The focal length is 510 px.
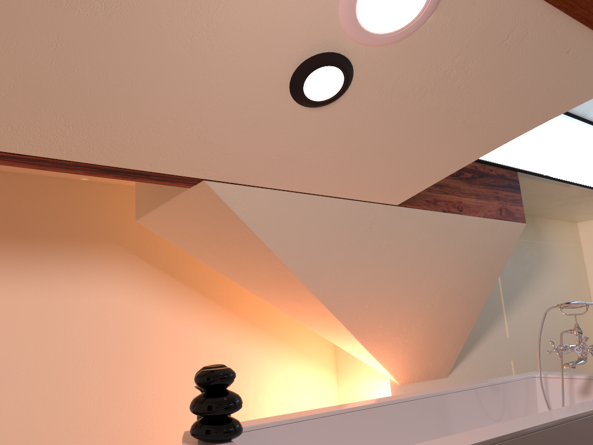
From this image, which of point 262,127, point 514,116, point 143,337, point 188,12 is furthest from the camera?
point 143,337

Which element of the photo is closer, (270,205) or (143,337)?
(270,205)

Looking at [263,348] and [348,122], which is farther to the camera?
[263,348]

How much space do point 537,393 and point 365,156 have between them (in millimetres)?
1589

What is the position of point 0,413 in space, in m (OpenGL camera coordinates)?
(-1.50, -0.97, -2.58)

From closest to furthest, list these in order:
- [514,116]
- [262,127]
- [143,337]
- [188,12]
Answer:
[188,12] < [262,127] < [514,116] < [143,337]

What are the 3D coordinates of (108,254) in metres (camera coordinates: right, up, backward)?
(-1.12, -0.19, -3.06)

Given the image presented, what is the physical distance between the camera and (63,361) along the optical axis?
2.79 metres

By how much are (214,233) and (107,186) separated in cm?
111

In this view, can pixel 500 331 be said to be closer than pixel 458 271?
No

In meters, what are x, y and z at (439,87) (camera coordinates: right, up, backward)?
(0.57, 0.54, -2.09)

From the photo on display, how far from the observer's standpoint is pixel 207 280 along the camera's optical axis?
3398mm

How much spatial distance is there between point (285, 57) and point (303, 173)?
58cm

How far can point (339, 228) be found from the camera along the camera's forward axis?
8.23 ft

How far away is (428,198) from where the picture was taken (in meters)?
2.82

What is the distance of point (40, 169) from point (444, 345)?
2.78 metres

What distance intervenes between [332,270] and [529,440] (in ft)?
4.40

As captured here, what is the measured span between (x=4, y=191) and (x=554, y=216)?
4684 millimetres

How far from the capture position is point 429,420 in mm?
2178

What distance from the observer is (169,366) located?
3126 mm

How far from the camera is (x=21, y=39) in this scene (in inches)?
55.2

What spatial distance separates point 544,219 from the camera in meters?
5.08

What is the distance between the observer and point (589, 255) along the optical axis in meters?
5.32
